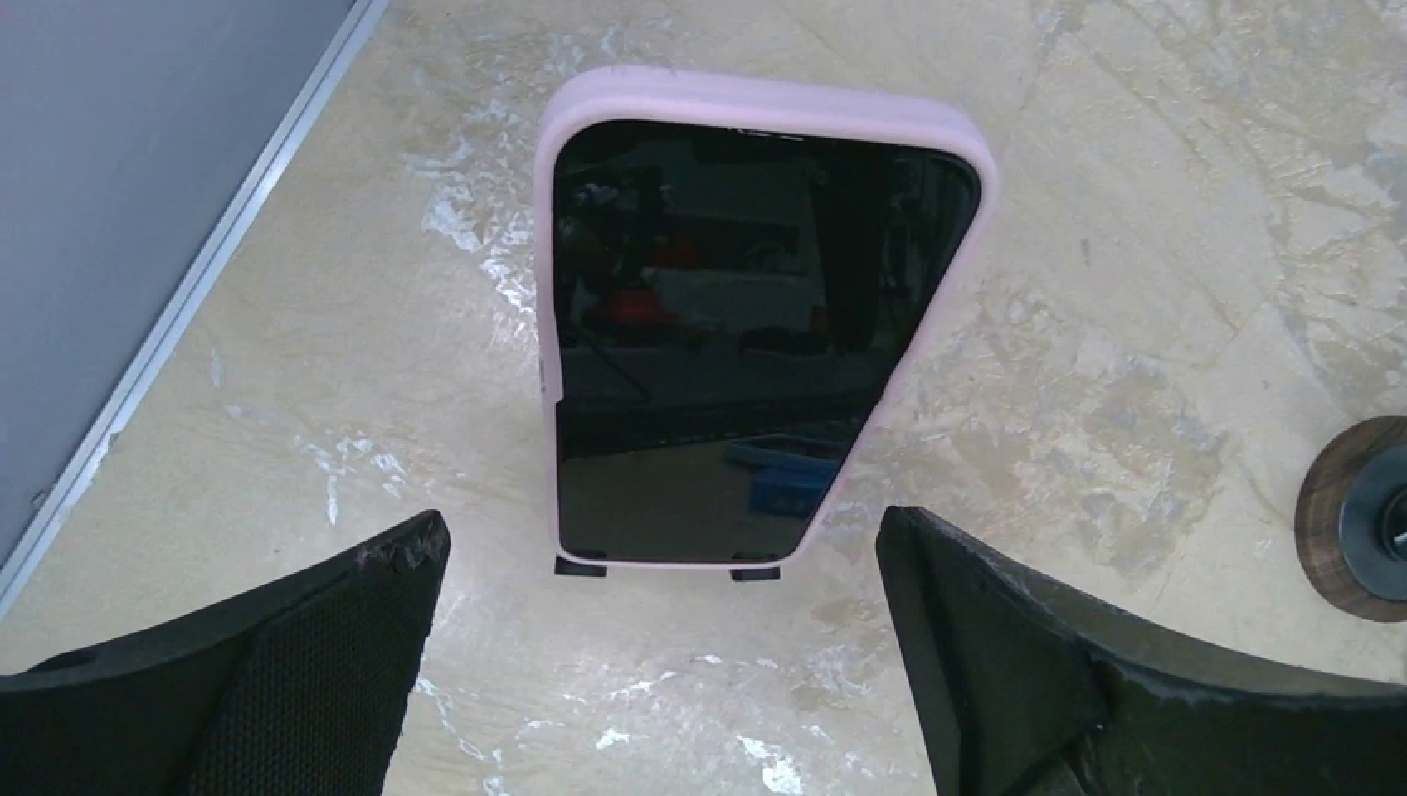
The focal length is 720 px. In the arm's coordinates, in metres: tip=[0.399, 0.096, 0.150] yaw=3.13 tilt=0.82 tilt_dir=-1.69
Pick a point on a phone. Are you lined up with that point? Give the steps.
Phone: at (759, 208)
Going straight down, the gripper lands at: (666, 500)
Gap right in the picture ≈ 0.009 m
Gap up in the picture ≈ 0.057 m
Picture right, in the arm's axes = (cos(yaw), sin(yaw)) = (cos(3.13), sin(3.13)) = (-1.000, 0.012)
Picture up, in the arm's axes = (-sin(yaw), cos(yaw)) = (-0.012, -1.000)
Move = gap right · picture right + gap up · picture up = 0.009 · (-1.000, 0.012) + 0.057 · (-0.012, -1.000) = (-0.010, -0.057) m
Target = tip + move = (0.399, 0.096) + (-0.010, -0.057) = (0.389, 0.039) m
Length of the move = √((-0.010)² + (-0.057)²) = 0.058 m
Lined up (within 0.02 m)? 0.058 ≥ 0.02, so no
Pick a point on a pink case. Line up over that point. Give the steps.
Pink case: at (618, 92)
Going straight down, the gripper lands at: (666, 500)
Gap right in the picture ≈ -0.013 m
Gap up in the picture ≈ 0.069 m
Picture right, in the arm's axes = (cos(yaw), sin(yaw)) = (cos(3.13), sin(3.13)) = (-1.000, 0.012)
Picture up, in the arm's axes = (-sin(yaw), cos(yaw)) = (-0.012, -1.000)
Move = gap right · picture right + gap up · picture up = -0.013 · (-1.000, 0.012) + 0.069 · (-0.012, -1.000) = (0.012, -0.069) m
Target = tip + move = (0.399, 0.096) + (0.012, -0.069) = (0.411, 0.027) m
Length of the move = √(0.012² + (-0.069)²) = 0.070 m
Lined up already (within 0.02 m)? 0.070 ≥ 0.02, so no
